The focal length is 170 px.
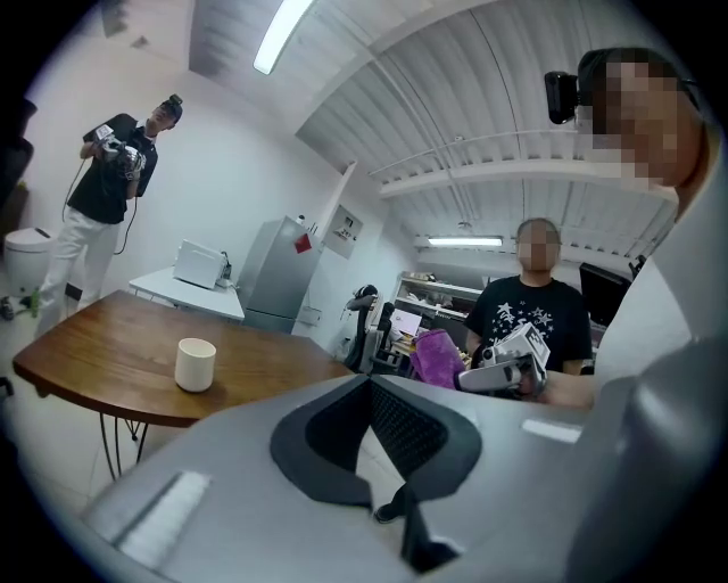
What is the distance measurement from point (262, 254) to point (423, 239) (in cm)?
324.7

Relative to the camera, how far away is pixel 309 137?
173.8cm

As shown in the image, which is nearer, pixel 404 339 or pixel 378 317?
pixel 378 317

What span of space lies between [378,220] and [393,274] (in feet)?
3.77

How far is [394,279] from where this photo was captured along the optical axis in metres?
3.40

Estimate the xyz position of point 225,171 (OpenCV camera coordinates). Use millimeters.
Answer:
(-1449, -1217, 1244)

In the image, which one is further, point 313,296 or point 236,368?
point 313,296

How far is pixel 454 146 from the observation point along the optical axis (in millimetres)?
1365

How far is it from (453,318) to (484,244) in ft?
4.11

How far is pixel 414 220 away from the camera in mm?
3108

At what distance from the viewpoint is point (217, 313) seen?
677 millimetres

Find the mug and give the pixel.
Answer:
(195, 364)

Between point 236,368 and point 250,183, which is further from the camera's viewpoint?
point 250,183

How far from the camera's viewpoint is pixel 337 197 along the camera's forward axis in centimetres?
205.6

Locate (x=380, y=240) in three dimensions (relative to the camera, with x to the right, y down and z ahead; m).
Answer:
(0.221, -0.862, 2.913)

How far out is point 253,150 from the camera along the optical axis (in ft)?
4.46

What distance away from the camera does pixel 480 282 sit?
352.6cm

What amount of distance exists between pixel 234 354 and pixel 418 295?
3.49 meters
